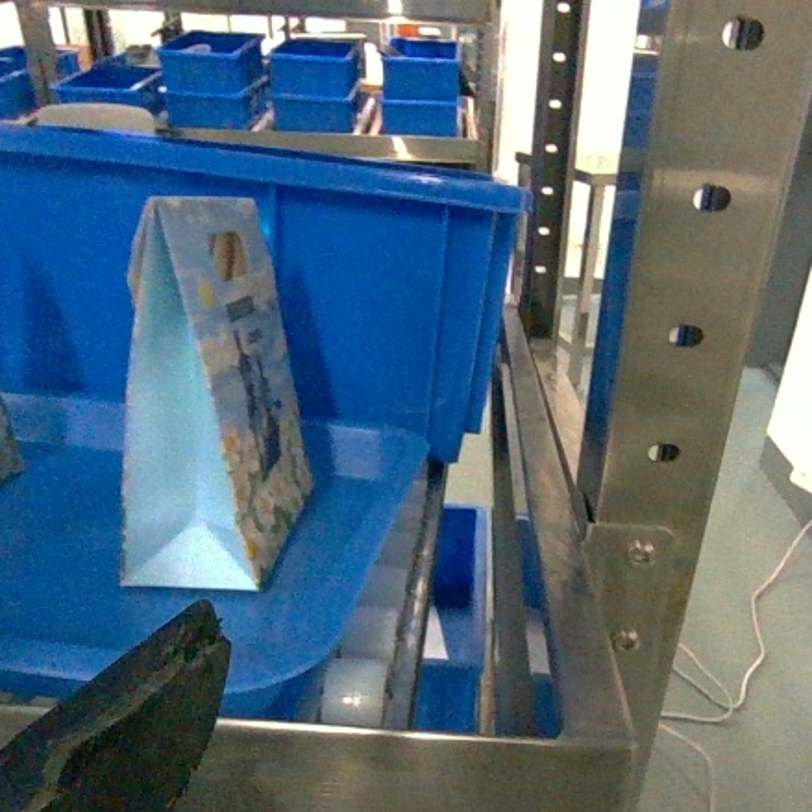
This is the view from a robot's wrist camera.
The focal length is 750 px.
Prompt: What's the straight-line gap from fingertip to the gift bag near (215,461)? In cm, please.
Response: 21.6 centimeters

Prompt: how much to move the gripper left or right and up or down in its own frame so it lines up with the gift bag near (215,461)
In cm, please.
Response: 10.9 centimeters left and 7.6 centimeters down

